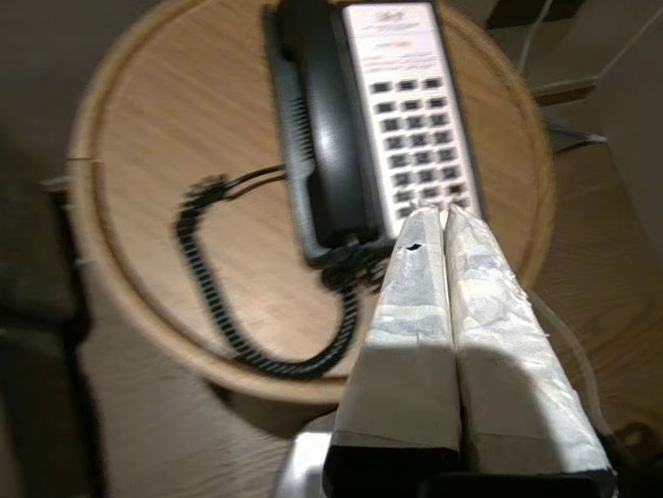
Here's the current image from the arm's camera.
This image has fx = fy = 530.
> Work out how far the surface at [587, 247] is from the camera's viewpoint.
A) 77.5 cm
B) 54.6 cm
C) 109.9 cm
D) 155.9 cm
C
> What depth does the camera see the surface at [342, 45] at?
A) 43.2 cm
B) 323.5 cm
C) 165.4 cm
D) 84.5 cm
A
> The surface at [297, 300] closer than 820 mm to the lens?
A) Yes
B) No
A
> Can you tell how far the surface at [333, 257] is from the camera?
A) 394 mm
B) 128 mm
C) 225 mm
A
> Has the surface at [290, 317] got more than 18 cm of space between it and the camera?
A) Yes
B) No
A
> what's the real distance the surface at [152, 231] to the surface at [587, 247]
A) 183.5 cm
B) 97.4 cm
B
